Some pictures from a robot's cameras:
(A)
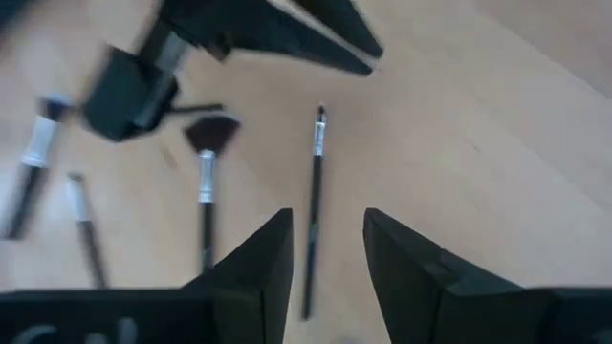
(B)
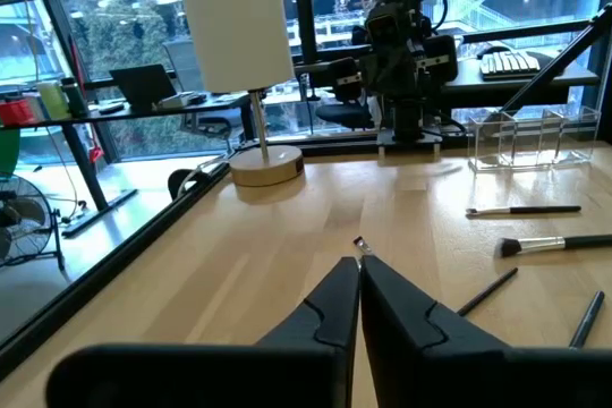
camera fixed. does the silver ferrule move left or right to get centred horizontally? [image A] right
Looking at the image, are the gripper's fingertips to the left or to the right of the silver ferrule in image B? left
